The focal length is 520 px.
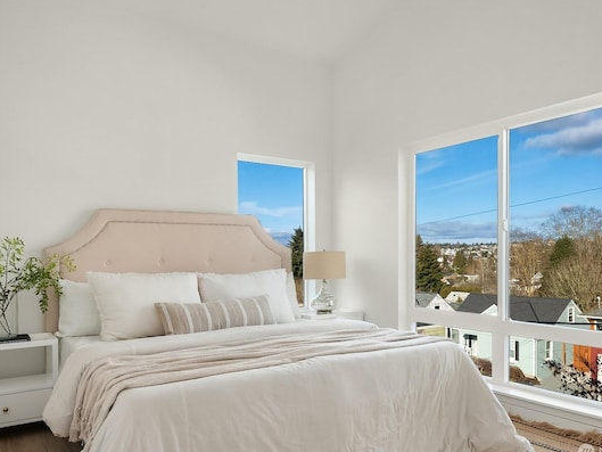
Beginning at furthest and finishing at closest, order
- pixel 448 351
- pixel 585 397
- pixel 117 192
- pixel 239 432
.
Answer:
pixel 117 192 > pixel 585 397 > pixel 448 351 > pixel 239 432

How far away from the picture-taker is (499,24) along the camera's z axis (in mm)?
3565

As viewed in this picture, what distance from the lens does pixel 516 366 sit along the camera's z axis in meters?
3.55

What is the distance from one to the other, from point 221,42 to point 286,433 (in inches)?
132

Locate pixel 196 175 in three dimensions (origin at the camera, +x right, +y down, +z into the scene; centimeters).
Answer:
(-84, -40, 421)

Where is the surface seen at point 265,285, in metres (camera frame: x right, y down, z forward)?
(-0.25, 0.42, 3.75)

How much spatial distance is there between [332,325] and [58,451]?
1.69 metres

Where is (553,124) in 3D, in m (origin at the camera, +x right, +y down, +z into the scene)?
(1.62, -0.65, 3.38)

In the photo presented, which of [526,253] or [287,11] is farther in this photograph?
[287,11]

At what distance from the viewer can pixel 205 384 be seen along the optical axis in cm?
200

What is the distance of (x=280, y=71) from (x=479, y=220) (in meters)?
2.19

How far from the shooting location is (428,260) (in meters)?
4.25

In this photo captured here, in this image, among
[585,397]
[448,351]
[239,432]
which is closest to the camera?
[239,432]

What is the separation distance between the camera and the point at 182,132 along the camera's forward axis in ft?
13.6

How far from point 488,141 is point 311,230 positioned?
5.97ft

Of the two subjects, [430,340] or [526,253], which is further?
[526,253]

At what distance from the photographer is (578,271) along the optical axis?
3.20m

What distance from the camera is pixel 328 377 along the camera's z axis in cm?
226

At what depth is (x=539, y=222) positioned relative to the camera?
342 cm

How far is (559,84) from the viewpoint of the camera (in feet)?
10.5

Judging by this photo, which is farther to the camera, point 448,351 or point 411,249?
point 411,249

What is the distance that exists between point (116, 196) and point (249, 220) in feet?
3.55

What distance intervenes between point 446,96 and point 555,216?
3.96 ft
